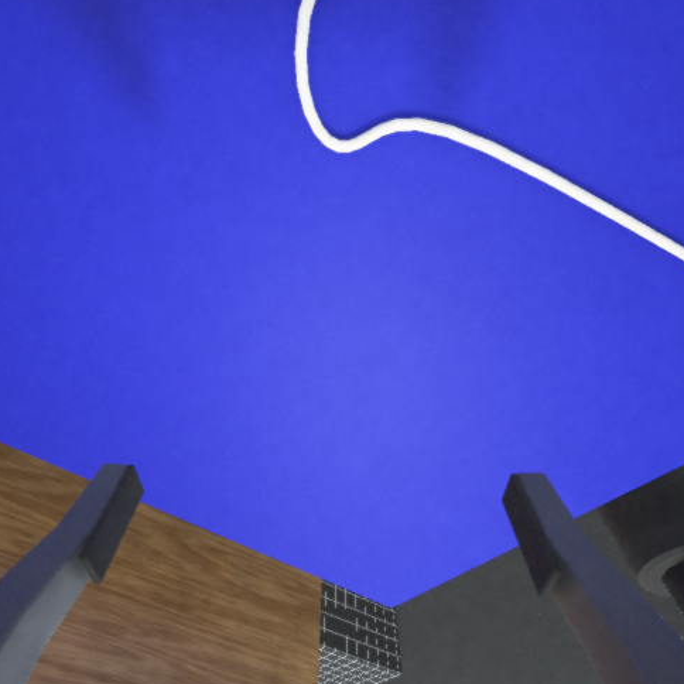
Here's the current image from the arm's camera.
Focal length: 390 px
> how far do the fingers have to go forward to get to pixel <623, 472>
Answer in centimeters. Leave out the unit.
12.3
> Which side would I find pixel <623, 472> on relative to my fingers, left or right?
right
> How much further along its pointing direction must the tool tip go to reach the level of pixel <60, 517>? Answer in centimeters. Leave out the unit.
16.0
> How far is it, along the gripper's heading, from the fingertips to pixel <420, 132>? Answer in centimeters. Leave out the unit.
12.0
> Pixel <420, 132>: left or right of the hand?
right
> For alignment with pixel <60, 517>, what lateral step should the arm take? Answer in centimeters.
left: 27.7
